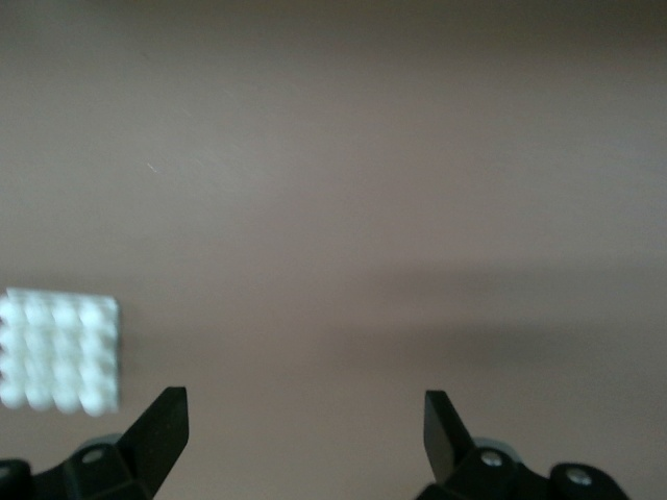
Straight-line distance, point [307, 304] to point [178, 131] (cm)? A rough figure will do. 24 cm.
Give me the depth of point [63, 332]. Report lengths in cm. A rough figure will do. 45 cm.
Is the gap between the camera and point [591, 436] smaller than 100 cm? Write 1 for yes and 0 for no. 1
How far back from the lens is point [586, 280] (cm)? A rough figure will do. 43 cm.
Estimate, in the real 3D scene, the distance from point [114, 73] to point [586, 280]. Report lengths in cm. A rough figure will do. 56 cm.
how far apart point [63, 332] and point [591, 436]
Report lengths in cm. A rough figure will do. 60 cm.
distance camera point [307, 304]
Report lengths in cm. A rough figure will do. 45 cm.
